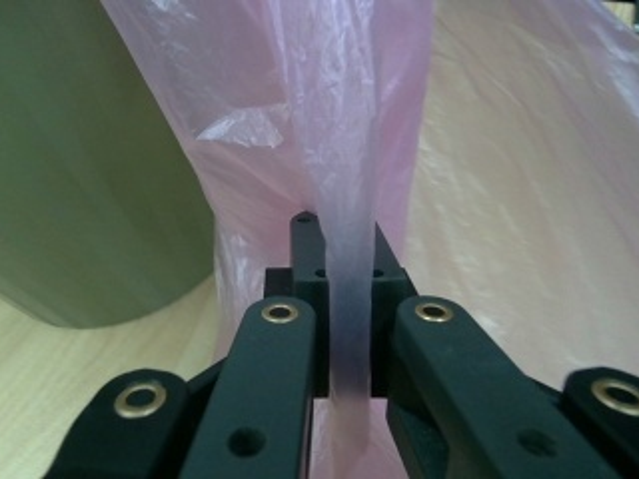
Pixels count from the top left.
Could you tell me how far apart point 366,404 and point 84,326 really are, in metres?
They're about 0.189 metres apart.
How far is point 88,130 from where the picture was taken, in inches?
That's 5.5 inches.
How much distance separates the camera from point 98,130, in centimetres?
The depth is 14.3 centimetres.
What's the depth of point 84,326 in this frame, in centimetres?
It's 22.3 centimetres away.
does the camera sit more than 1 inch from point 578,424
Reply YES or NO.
YES
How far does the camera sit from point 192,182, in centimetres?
It's roughly 19.2 centimetres from the lens.
